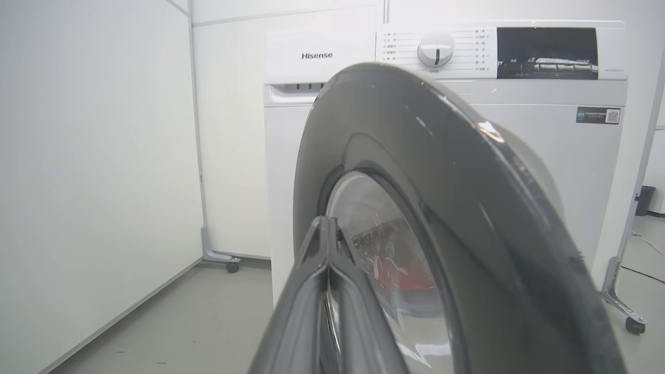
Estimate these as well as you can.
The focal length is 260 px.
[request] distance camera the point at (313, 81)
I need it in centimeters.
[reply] 42.4 centimeters
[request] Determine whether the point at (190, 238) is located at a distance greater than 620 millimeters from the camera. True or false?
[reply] true
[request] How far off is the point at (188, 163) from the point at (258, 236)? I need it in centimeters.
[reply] 41.1 centimeters
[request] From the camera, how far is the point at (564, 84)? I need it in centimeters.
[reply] 34.5 centimeters
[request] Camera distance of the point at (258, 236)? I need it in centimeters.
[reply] 109.0 centimeters
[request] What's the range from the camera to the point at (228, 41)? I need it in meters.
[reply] 0.935 meters
